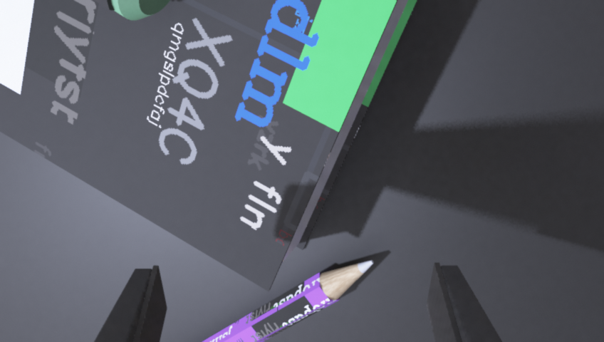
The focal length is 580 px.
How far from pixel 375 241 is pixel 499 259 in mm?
35

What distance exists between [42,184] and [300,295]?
108 millimetres

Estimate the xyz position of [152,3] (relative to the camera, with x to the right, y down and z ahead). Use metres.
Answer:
(-0.033, -0.037, 0.129)

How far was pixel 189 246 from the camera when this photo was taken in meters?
0.198

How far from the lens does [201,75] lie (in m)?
0.144

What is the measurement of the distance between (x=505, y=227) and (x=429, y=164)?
0.086ft

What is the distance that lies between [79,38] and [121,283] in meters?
0.099

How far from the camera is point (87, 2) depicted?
0.490ft

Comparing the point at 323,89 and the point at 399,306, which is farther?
the point at 399,306

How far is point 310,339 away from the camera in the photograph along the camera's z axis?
192mm

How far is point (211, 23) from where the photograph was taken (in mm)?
138

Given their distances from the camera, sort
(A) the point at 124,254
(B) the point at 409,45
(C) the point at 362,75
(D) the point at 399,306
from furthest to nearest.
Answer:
(A) the point at 124,254 > (D) the point at 399,306 > (B) the point at 409,45 > (C) the point at 362,75

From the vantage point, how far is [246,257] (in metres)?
0.157

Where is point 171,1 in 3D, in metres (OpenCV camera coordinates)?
(-0.031, -0.041, 0.140)

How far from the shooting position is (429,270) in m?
0.168

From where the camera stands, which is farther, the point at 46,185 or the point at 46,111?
the point at 46,185

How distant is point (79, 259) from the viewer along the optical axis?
8.67 inches

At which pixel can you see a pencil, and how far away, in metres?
[293,306], 0.178 metres
